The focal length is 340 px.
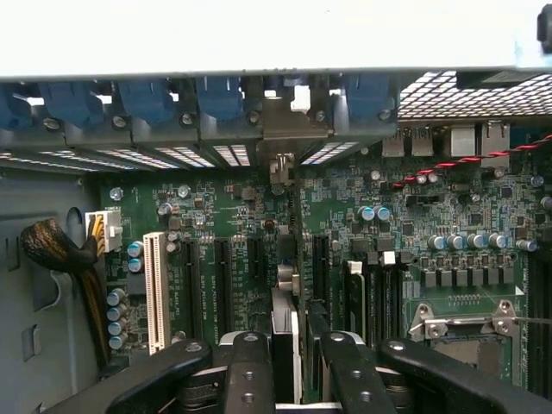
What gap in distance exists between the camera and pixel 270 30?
0.206ft

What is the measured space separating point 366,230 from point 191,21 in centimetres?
17.8

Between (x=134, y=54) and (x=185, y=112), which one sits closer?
(x=134, y=54)

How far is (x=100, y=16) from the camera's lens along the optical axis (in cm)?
6.1

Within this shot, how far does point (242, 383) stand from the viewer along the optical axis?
0.265 ft

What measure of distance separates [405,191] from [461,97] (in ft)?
0.270

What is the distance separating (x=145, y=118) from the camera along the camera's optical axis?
0.095 m

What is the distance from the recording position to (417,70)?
0.066m

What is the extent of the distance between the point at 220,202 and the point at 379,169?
0.102m

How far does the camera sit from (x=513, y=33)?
0.065m

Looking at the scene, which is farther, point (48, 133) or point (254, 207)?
point (254, 207)

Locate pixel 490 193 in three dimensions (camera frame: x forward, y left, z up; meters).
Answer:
(0.220, -0.141, 0.012)

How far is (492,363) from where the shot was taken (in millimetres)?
222

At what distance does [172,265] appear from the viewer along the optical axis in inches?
8.35

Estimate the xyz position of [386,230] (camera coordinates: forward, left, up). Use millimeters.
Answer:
(218, -72, -12)

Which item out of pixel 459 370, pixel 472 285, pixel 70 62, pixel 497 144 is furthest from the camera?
pixel 472 285

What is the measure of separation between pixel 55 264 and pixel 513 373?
11.02 inches

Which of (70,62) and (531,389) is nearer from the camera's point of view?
(70,62)

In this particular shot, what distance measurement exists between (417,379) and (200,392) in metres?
0.060

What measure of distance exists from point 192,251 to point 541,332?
0.764ft

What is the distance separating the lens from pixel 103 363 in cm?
20.7

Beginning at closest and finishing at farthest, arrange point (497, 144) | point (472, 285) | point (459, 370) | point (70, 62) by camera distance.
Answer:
point (70, 62) < point (459, 370) < point (497, 144) < point (472, 285)

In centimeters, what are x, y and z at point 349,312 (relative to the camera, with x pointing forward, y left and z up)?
(21.4, -4.7, -6.4)
